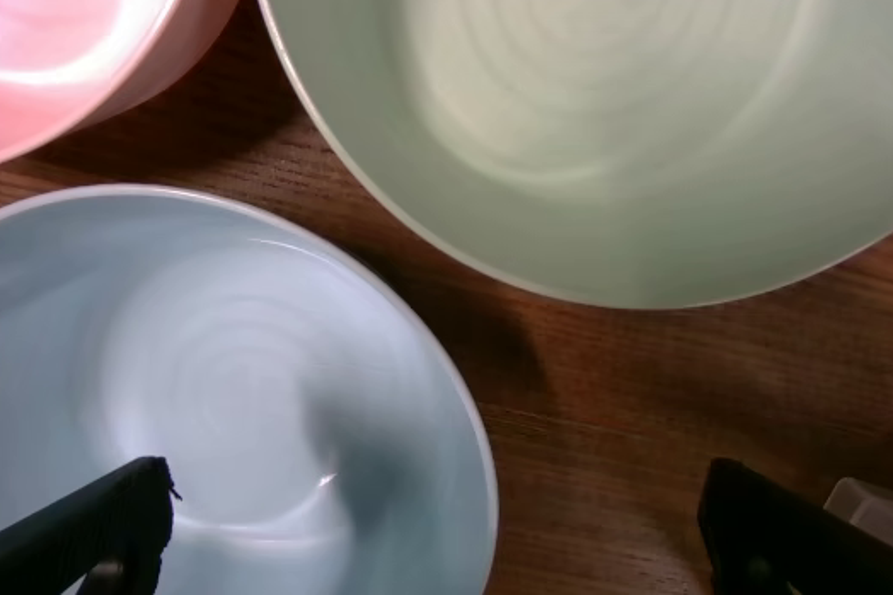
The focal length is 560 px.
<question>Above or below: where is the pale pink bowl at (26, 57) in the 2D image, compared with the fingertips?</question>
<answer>above</answer>
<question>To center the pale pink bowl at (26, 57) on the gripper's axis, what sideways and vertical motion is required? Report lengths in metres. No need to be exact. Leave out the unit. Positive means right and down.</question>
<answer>-0.09, -0.06</answer>
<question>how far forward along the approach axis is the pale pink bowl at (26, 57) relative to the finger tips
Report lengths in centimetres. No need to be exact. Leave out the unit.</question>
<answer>7</answer>
